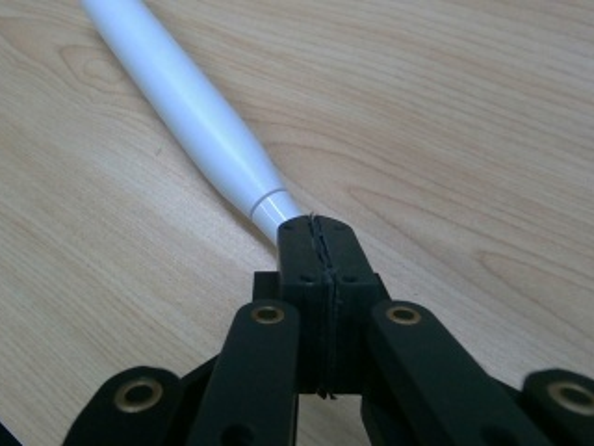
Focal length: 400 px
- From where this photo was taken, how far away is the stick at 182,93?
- 6.1 in.
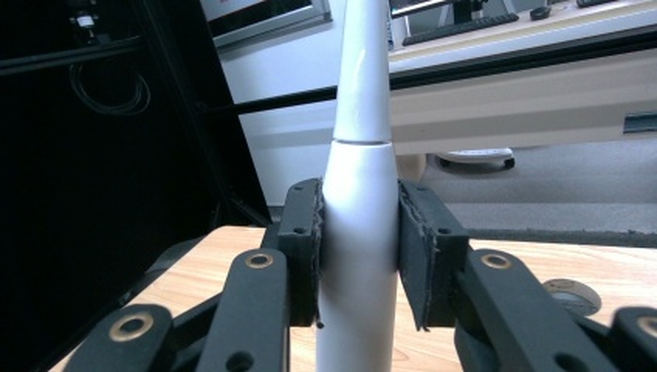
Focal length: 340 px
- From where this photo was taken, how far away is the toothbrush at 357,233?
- 3.6 in.
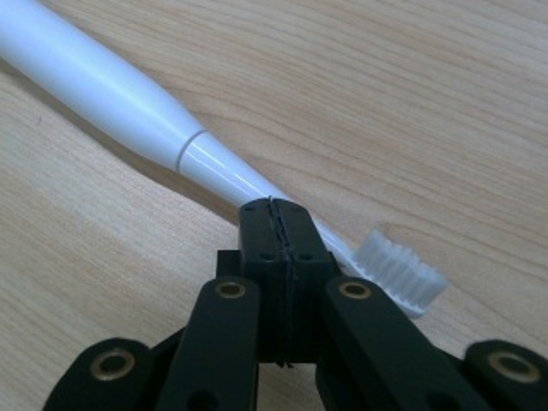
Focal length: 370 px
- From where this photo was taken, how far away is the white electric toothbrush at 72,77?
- 4.7 in.
